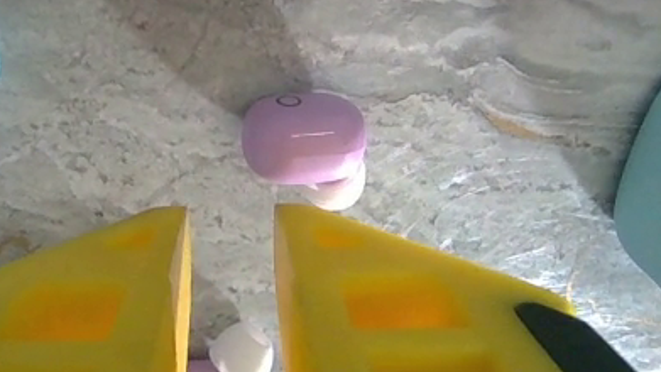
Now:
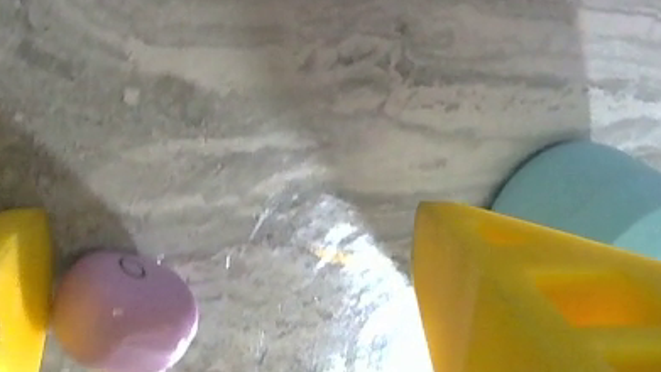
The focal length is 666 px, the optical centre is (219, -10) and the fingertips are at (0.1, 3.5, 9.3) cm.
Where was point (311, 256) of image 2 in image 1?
[485, 119]
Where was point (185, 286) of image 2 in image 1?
[367, 121]
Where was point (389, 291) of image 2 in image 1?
[552, 173]
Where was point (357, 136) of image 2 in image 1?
[531, 3]
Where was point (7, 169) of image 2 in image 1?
out of view
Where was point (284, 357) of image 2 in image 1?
[454, 222]
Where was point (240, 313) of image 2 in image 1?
[419, 165]
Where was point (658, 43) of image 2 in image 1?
out of view
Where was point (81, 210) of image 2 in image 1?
[303, 34]
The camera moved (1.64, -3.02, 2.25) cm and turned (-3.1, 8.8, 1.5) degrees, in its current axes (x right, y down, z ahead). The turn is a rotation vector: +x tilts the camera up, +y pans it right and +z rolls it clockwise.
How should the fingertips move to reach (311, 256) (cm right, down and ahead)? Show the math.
In image 1: (485, 119)
Lens distortion: small
Corrected for the turn = (485, 119) rotated by (3.1, -8.8, -1.5) degrees = (373, 71)
Shift in y = 71 - 256 = -185 px
Pixels from centre = 71 - (-10) = 81 px
Depth = (focal length × move down - pixels from centre × move ahead) / shift = (666 × (-3.02) - 81 × 2.25) / (-185) = (-2011.32 - 182.25) / (-185) = -2193.57 / (-185) = 11.9 cm
Right of the camera = (x - centre x) × depth / focal length = (311 - 219) × 11.9 / 666 = 1.6 cm
Down from the camera = (y - centre y) × depth / focal length = (256 - (-10)) × 11.9 / 666 = 4.8 cm
Offset = (right, down, depth) - fingertips = (1.6, 4.8, 11.9) - (0.1, 3.5, 9.3) = (1.5, 1.3, 2.6) cm
Would closing now pinch that exact spot? no
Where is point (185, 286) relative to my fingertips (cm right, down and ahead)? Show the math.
In image 1: (367, 121)
Lens distortion: small
Corrected for the turn = (367, 121) rotated by (3.1, -8.8, -1.5) degrees = (264, 79)
Shift in y = 79 - 286 = -207 px
Pixels from centre = 79 - (-10) = 89 px
Depth = (focal length × move down - pixels from centre × move ahead) / shift = (666 × (-3.02) - 89 × 2.25) / (-207) = (-2011.32 - 200.25) / (-207) = -2211.57 / (-207) = 10.7 cm
Right of the camera = (x - centre x) × depth / focal length = (185 - 219) × 10.7 / 666 = -0.5 cm
Down from the camera = (y - centre y) × depth / focal length = (286 - (-10)) × 10.7 / 666 = 4.8 cm
Offset = (right, down, depth) - fingertips = (-0.5, 4.8, 10.7) - (0.1, 3.5, 9.3) = (-0.6, 1.3, 1.4) cm
Would closing now pinch that exact spot? maybe
